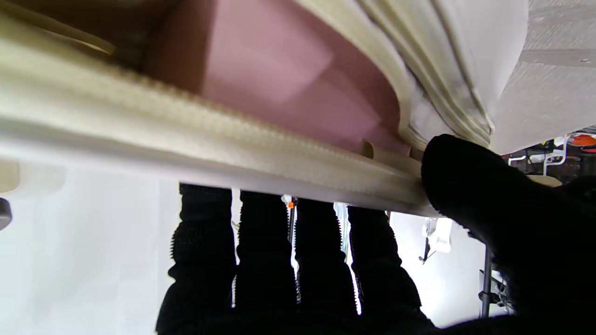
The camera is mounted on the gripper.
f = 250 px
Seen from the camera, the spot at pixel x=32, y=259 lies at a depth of 328 mm.
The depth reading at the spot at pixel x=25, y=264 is 322 mm.
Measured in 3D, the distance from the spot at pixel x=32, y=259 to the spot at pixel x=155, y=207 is 195 mm.
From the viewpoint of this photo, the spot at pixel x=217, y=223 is 93 mm away.
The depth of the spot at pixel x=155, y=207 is 509 mm.
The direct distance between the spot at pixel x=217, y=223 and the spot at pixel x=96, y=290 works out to 468 mm.
